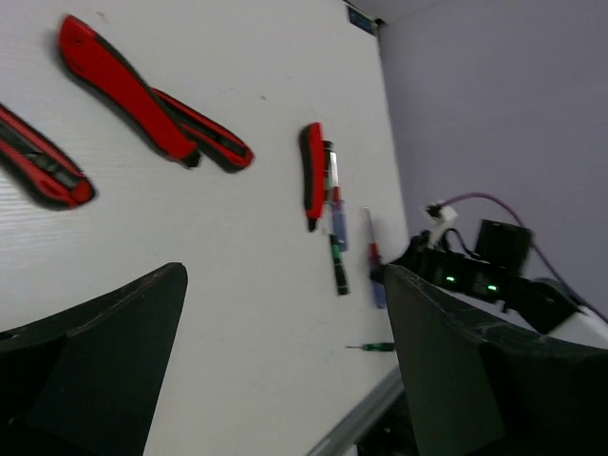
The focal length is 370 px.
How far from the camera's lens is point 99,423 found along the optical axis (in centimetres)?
8.8

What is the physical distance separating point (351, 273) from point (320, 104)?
27.7 cm

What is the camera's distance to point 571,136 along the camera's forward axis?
664mm

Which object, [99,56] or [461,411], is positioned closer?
[461,411]

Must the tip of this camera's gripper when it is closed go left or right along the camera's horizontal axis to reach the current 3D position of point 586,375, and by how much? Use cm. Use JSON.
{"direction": "right", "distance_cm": 4.2}

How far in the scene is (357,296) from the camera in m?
0.629

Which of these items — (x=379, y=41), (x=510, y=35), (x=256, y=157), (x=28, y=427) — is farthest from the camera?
(x=379, y=41)

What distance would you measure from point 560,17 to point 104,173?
778 mm

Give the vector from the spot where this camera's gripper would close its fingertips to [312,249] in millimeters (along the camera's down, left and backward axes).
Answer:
(9, -27, -395)

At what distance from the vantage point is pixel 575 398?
5.1 centimetres

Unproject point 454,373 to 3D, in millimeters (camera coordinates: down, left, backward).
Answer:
(32, -36, -84)

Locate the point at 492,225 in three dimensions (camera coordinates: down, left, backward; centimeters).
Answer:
(-0.8, -27.7, -52.5)

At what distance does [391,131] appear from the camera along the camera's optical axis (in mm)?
794

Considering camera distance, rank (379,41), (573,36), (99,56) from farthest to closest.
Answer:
(379,41) → (573,36) → (99,56)

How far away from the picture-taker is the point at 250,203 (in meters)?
0.459

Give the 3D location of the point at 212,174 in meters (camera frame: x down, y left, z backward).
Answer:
(-0.064, 0.095, -0.418)

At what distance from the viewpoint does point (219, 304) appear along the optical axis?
1.347 feet

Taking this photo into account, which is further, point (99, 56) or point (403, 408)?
point (403, 408)

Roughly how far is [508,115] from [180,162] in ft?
2.120

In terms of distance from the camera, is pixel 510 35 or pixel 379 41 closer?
pixel 510 35

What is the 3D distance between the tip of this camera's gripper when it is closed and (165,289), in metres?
0.045

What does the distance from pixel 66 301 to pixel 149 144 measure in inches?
6.35

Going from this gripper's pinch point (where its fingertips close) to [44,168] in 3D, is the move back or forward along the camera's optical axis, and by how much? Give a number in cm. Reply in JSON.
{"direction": "forward", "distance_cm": 12.7}

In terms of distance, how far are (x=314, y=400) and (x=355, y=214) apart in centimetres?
30.6

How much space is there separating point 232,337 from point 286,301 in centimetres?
9.8

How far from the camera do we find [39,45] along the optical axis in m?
0.296

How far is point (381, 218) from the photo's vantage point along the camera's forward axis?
2.363 feet
